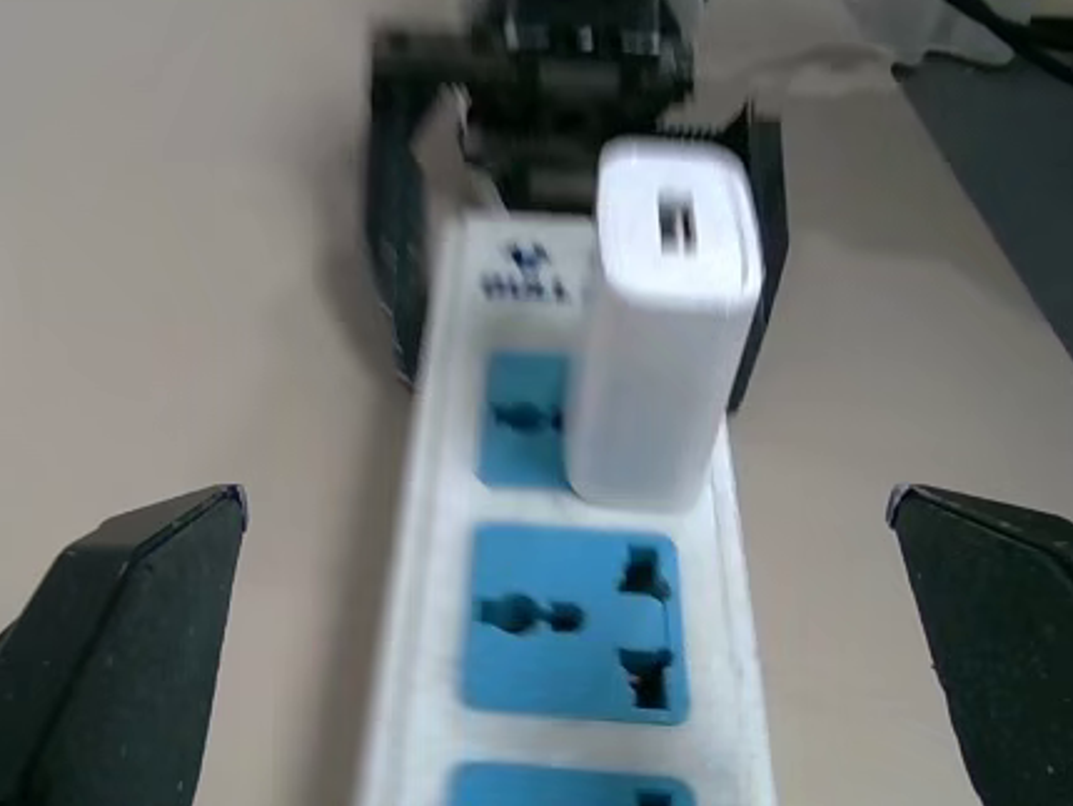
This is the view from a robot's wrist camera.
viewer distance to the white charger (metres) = 0.137
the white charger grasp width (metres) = 0.023
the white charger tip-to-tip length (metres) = 0.058
